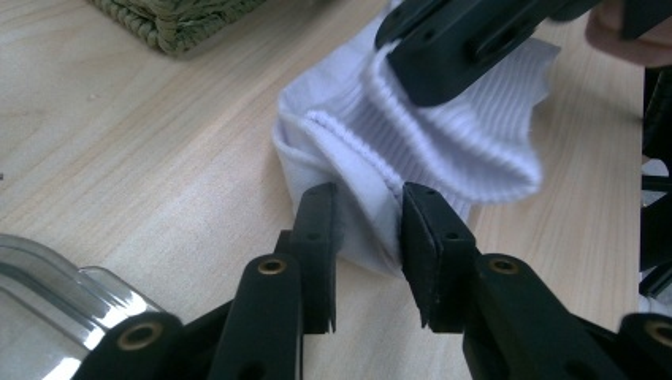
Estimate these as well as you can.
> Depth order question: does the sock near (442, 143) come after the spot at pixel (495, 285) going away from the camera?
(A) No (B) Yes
B
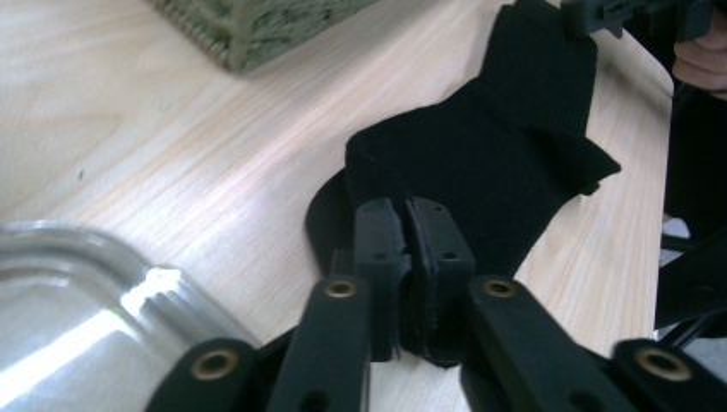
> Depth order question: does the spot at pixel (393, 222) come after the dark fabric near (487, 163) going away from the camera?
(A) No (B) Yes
A
